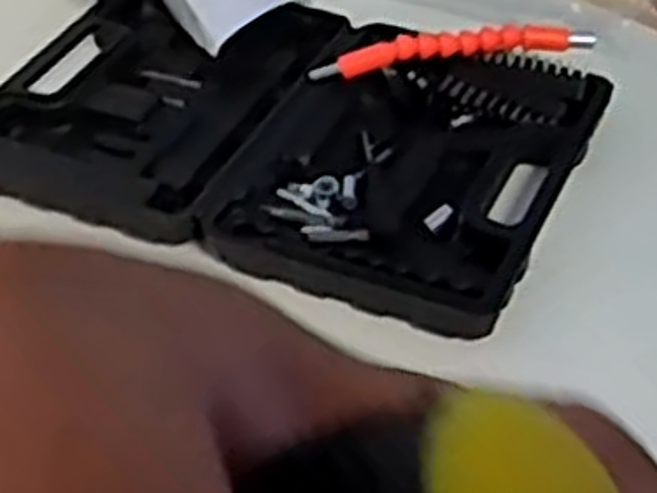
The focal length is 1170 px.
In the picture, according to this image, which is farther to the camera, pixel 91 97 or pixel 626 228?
pixel 626 228

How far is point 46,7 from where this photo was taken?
1.07 m

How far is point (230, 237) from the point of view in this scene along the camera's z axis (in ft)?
2.07

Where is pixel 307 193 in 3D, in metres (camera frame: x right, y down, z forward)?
(-0.012, -0.030, 0.668)

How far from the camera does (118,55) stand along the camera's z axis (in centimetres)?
78.4

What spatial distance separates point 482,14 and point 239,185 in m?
0.27

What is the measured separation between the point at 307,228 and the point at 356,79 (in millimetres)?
126

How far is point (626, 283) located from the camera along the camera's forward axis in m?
0.95

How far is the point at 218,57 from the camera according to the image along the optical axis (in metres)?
0.75

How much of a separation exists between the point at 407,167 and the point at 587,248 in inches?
12.14

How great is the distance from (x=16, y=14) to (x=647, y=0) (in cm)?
56.8

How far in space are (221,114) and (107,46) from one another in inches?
4.43

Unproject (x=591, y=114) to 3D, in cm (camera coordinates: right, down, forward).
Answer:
(15.5, -7.8, 68.3)

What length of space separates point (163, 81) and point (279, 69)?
7.3 centimetres

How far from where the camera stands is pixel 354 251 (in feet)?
2.05

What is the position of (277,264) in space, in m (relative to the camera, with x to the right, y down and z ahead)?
(-0.026, 0.009, 0.622)

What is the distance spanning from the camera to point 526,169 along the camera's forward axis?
70.6 cm

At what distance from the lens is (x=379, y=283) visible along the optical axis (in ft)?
1.95

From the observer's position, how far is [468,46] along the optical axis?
2.340 ft
